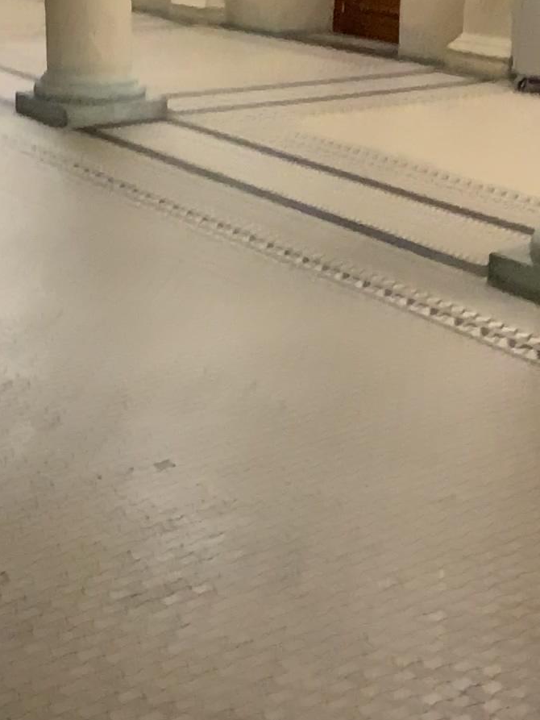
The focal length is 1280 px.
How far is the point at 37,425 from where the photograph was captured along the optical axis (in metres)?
3.50

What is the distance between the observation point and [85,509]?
10.1 feet

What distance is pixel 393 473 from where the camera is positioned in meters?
3.33

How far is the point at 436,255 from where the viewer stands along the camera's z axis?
4999 mm

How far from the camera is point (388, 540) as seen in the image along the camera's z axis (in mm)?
3007

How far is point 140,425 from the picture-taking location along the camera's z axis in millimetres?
3532

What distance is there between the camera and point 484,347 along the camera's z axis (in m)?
4.18
